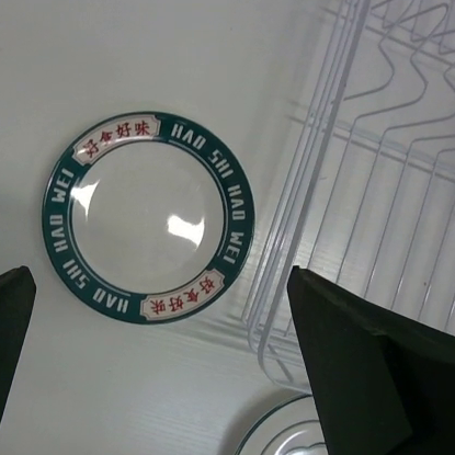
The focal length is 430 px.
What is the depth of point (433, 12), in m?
0.419
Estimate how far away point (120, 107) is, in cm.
37.2
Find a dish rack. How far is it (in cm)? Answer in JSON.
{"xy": [401, 206], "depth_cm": 41.8}
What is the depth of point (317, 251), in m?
0.404
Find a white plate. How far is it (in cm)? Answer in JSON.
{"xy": [148, 211], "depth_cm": 37.5}
